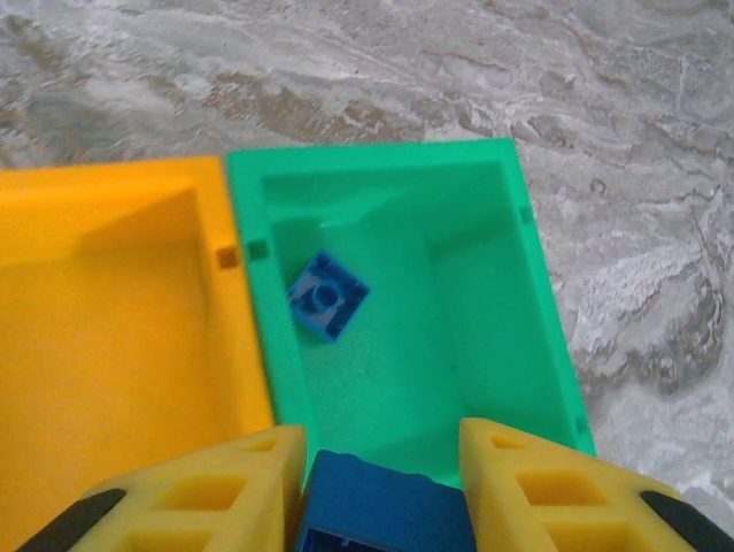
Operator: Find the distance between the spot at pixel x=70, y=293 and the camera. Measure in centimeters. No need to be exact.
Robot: around 19 centimeters
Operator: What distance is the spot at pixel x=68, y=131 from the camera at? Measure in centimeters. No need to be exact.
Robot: around 20 centimeters
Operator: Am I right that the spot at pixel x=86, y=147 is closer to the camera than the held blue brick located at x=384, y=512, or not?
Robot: no
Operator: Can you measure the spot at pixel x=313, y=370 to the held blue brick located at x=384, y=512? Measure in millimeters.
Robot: around 150 millimeters
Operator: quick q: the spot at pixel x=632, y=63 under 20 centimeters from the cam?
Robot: no
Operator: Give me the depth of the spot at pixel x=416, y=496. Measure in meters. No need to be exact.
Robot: around 0.08 meters
